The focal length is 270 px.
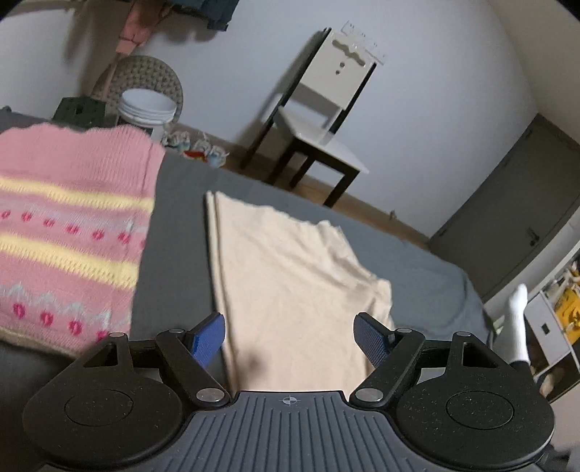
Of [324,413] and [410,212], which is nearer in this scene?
[324,413]

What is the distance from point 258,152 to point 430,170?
1.341m

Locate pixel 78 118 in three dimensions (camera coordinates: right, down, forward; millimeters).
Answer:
(-699, -444, 626)

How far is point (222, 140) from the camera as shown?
4.457 feet

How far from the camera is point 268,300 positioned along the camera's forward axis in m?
0.224

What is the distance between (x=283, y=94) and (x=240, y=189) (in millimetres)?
1100

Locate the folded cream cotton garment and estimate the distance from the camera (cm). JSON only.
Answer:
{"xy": [290, 291], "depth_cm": 24.7}

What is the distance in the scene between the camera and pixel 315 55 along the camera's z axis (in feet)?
3.430

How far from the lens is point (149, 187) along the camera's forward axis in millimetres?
142

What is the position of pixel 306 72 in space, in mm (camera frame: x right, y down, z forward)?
(90, -858, 1097)

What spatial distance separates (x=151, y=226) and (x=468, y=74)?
2083mm

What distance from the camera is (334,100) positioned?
48.81 inches

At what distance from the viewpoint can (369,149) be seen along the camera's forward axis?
158.9cm

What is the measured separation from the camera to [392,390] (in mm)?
61

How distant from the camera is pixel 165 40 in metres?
0.865

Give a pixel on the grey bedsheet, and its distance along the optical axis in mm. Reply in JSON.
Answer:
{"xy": [174, 261], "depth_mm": 197}

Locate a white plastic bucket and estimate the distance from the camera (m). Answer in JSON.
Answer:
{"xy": [145, 109], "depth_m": 0.778}

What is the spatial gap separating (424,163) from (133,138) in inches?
80.92

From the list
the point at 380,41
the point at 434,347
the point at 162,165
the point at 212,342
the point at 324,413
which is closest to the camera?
the point at 324,413

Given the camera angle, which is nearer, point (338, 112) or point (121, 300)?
point (121, 300)

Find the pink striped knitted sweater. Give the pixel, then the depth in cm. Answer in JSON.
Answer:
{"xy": [69, 236], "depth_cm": 9.7}
